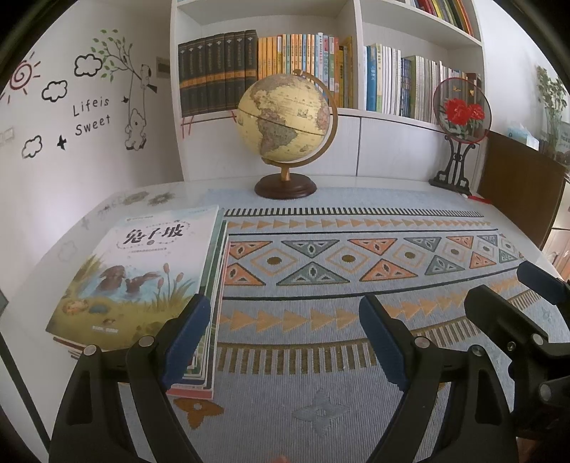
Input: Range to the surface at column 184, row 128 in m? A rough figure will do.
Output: 0.51 meters.
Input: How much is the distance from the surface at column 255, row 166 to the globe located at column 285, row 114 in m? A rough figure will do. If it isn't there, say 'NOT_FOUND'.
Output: 0.26 meters.
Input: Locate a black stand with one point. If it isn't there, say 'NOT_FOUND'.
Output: column 457, row 163
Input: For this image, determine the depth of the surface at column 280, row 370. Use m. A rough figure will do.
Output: 0.16 meters.
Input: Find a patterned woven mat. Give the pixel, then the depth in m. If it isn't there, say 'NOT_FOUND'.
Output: column 321, row 271, 0.27 meters
